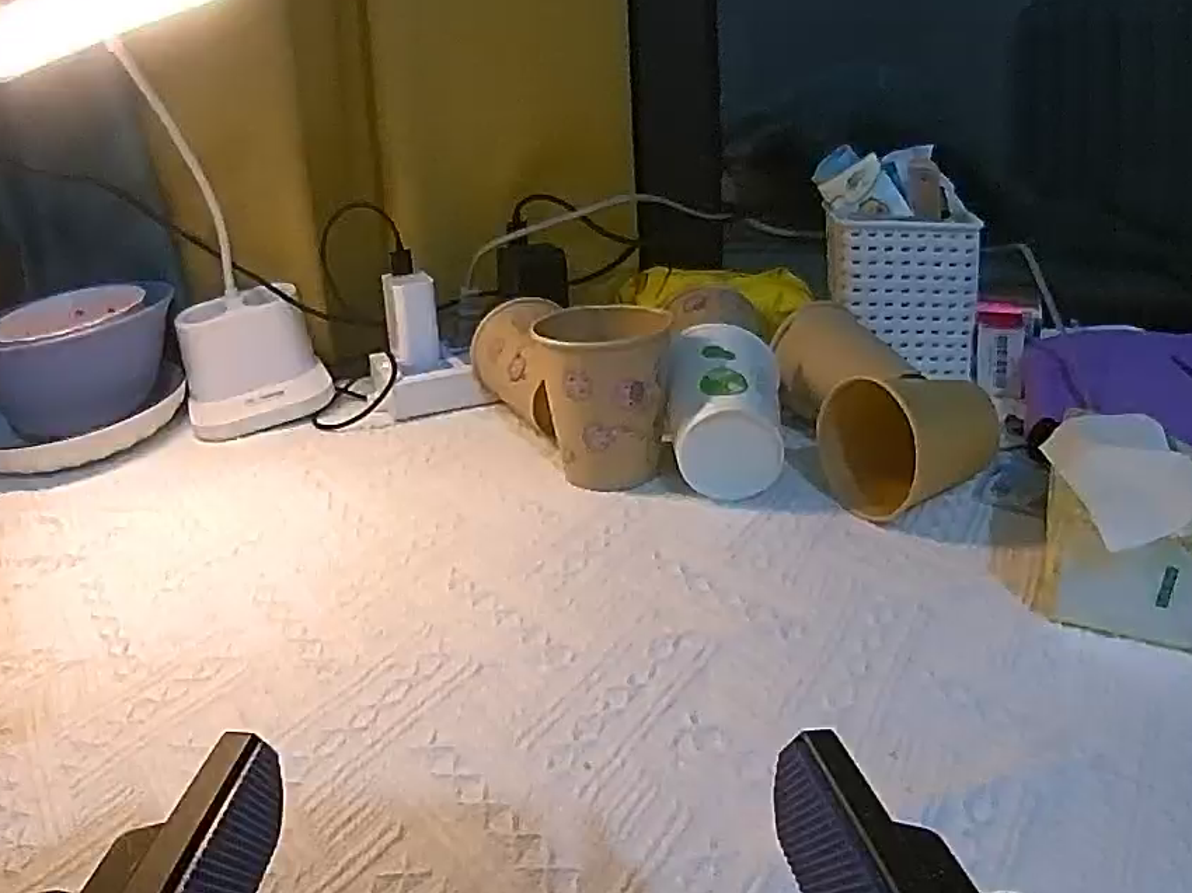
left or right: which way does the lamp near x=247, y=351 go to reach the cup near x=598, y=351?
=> Right
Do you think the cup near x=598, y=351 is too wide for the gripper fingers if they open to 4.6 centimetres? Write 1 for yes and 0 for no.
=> 1
